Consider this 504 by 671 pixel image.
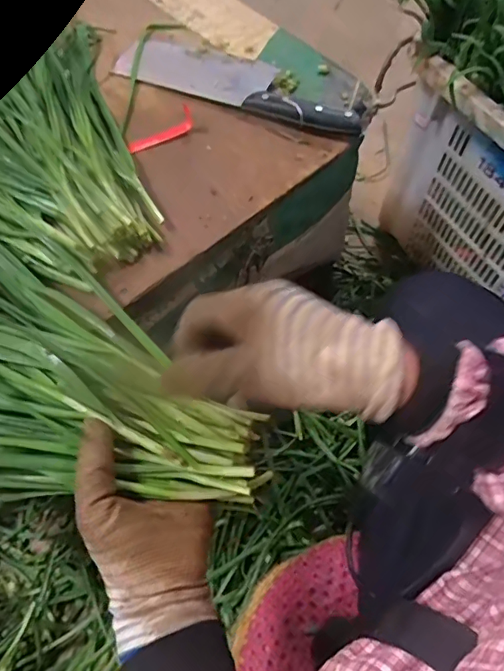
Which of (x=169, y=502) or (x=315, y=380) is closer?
(x=315, y=380)

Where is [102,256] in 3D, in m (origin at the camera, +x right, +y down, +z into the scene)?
(-0.127, -0.067, 0.429)

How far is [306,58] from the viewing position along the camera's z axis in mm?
592

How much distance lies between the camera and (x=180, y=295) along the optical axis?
56.2 centimetres

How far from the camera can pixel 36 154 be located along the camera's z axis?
0.438m

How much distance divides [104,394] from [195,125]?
1.014ft

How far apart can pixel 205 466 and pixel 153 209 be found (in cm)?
23.5

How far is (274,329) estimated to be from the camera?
0.901ft

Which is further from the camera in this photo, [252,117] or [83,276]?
[252,117]

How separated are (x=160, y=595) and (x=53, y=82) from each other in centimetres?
47.9

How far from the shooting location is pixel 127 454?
33.0 cm

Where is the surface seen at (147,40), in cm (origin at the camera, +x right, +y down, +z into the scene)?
(-11.9, -33.7, 57.7)

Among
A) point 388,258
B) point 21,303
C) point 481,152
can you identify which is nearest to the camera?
point 21,303

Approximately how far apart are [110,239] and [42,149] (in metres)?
0.104

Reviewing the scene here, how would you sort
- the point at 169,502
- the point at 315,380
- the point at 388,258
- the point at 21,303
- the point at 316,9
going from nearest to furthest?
1. the point at 315,380
2. the point at 169,502
3. the point at 21,303
4. the point at 388,258
5. the point at 316,9

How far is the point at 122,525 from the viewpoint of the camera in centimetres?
30.7

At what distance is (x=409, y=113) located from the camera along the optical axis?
3.320 ft

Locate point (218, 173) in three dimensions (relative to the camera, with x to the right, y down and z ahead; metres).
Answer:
(-0.033, -0.158, 0.493)

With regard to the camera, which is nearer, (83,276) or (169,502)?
(169,502)

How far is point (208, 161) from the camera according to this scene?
0.497m

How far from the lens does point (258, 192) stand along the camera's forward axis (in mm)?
482

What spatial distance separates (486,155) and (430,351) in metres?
0.327

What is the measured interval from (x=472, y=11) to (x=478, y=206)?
23.5 cm
